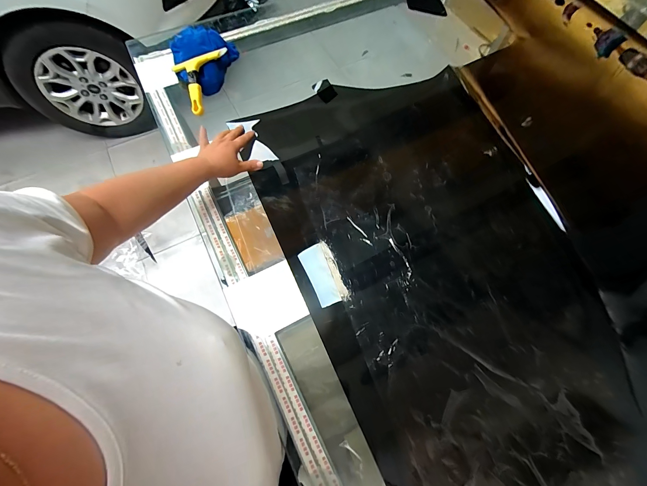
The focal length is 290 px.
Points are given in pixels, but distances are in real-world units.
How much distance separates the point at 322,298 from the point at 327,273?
1.78 inches

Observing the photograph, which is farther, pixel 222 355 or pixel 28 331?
pixel 222 355

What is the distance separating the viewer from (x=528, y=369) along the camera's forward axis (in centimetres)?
45.4

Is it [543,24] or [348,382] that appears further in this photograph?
[543,24]

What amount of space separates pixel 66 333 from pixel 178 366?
8.0 centimetres

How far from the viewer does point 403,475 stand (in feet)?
1.313

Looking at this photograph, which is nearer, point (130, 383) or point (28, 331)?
point (28, 331)

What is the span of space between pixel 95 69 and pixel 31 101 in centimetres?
38.3

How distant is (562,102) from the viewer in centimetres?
156.3

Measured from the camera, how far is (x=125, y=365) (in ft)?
0.674

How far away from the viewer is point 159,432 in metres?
0.202

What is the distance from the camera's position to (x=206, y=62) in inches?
24.84

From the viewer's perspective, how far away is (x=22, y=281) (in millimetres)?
188

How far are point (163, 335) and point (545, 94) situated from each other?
82.25 inches

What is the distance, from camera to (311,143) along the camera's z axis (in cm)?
104.7

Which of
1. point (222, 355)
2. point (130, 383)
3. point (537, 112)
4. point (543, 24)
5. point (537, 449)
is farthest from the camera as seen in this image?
point (537, 112)

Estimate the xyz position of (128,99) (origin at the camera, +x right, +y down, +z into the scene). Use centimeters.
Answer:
(-103.7, -76.2, 153.3)

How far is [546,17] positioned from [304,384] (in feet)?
6.380

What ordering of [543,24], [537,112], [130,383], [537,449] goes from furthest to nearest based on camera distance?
[537,112] > [543,24] > [537,449] > [130,383]

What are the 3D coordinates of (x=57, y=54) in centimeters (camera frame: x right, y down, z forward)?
(-119.4, -84.7, 129.2)

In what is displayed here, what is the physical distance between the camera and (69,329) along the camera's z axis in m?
0.192

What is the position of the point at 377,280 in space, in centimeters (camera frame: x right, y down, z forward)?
(9.9, 6.9, 53.3)

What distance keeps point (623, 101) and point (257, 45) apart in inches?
76.59
